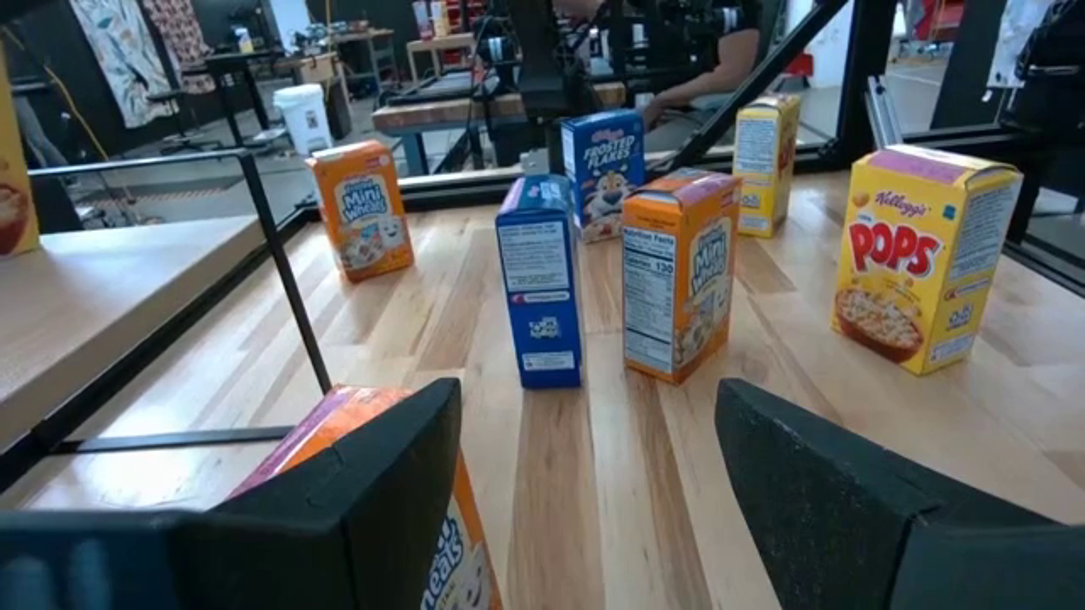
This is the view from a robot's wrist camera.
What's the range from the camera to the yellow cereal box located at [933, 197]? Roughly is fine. Around 30 centimeters.
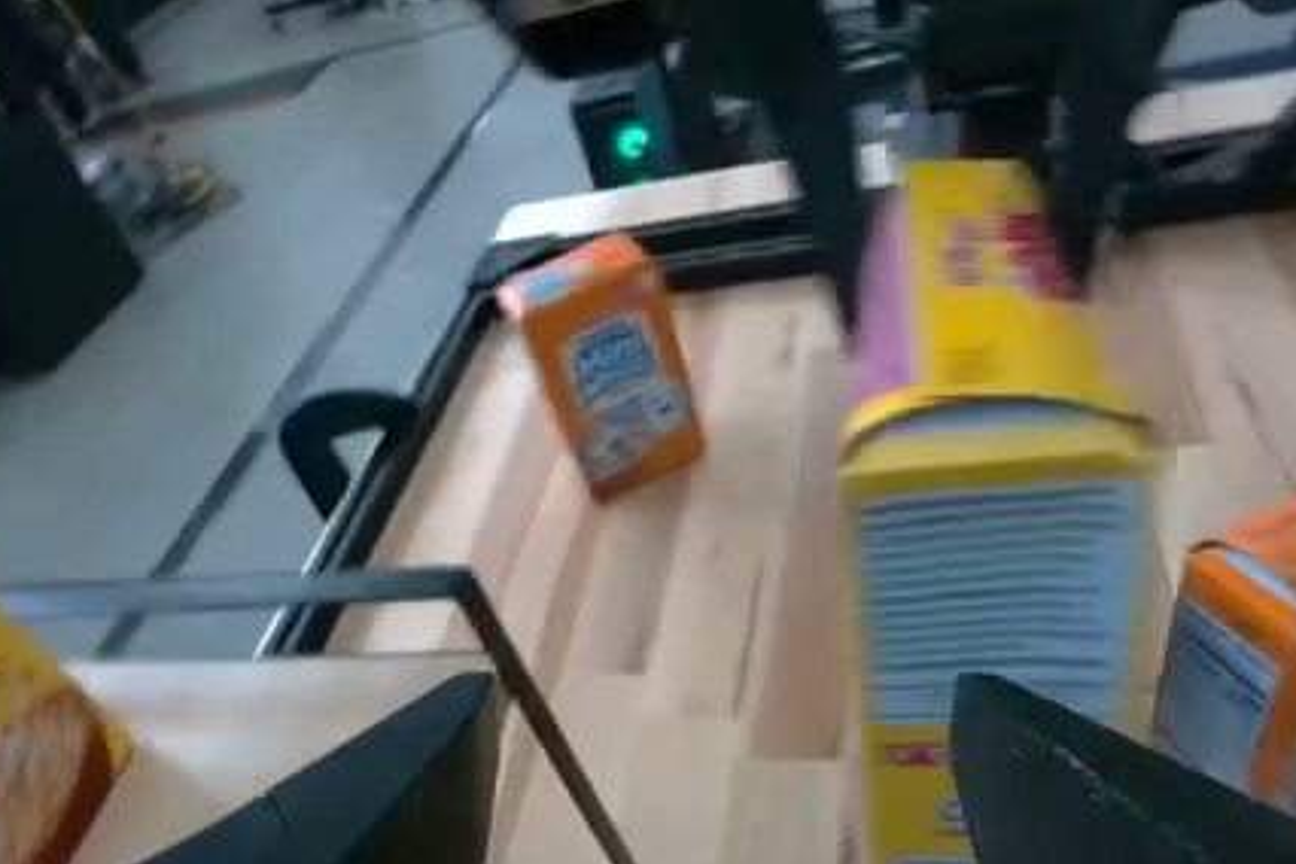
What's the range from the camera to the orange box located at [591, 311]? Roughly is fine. Around 48 centimeters.
